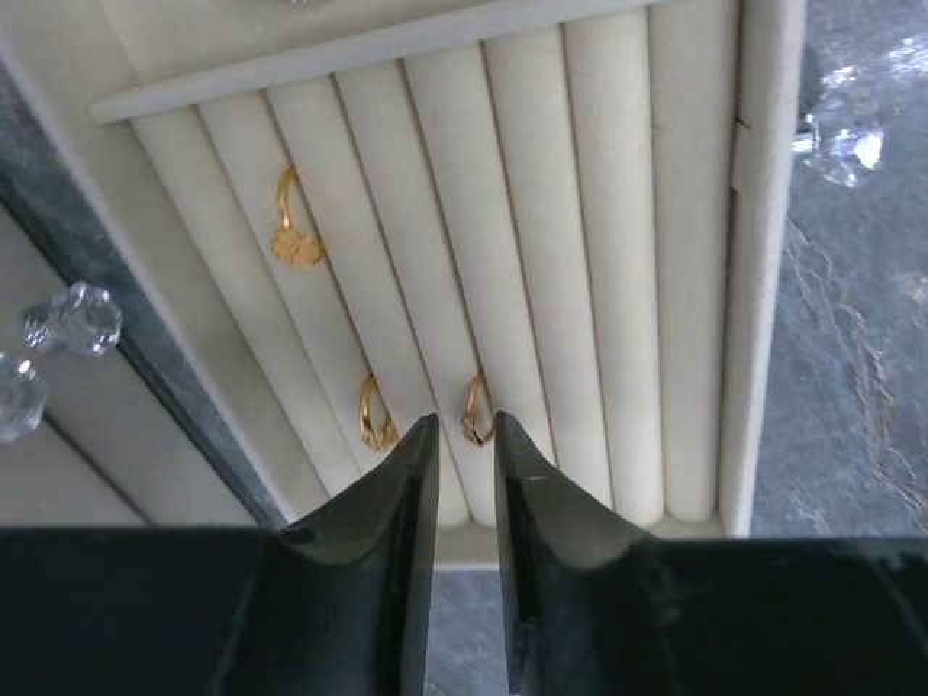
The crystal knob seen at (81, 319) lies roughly 10 centimetres from the fingertips.
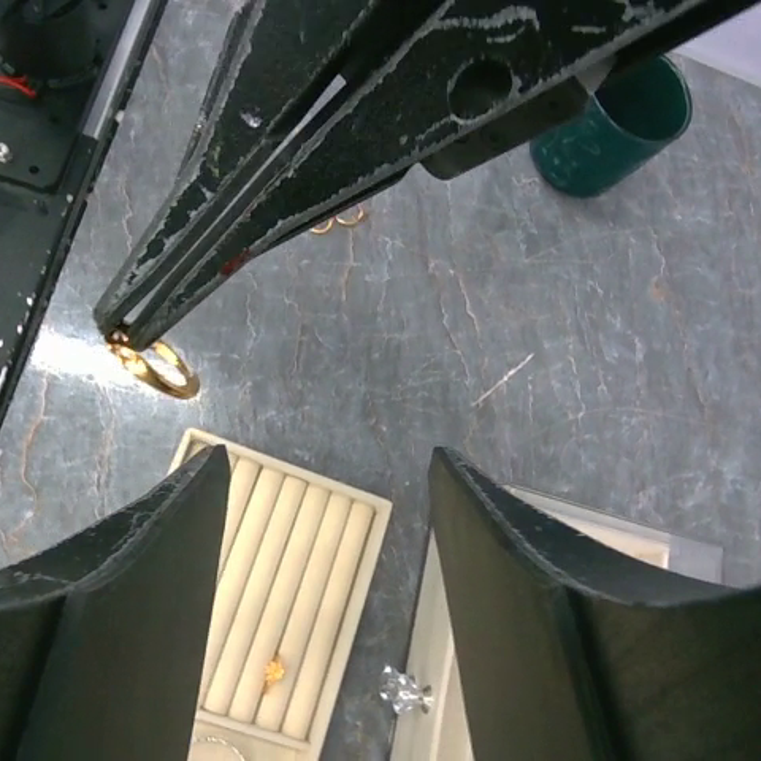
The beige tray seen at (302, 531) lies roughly 24 centimetres from the fingertips.
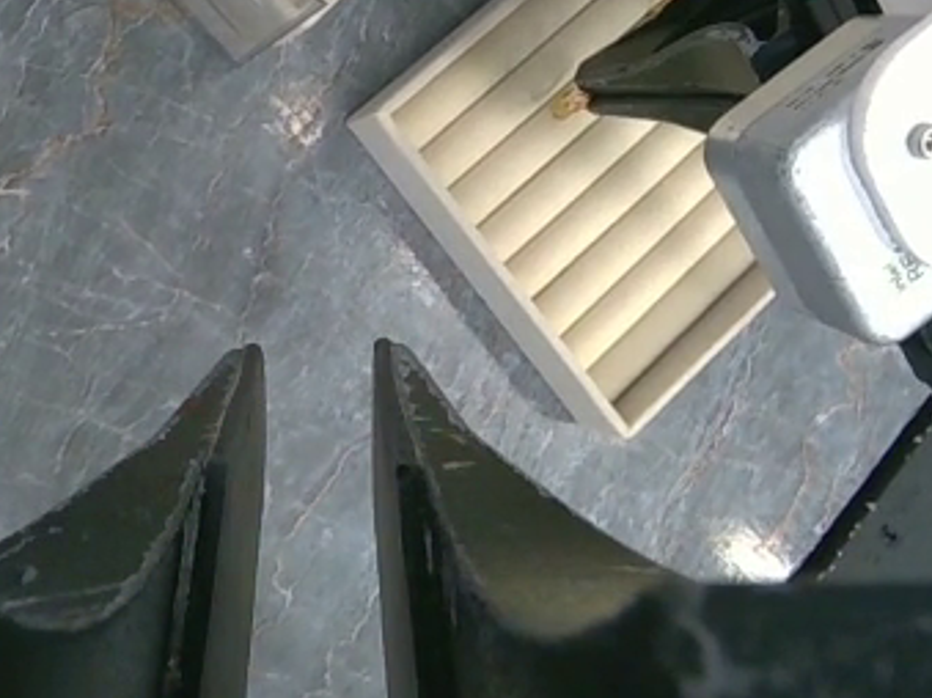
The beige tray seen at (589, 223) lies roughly 22 centimetres from the fingertips.
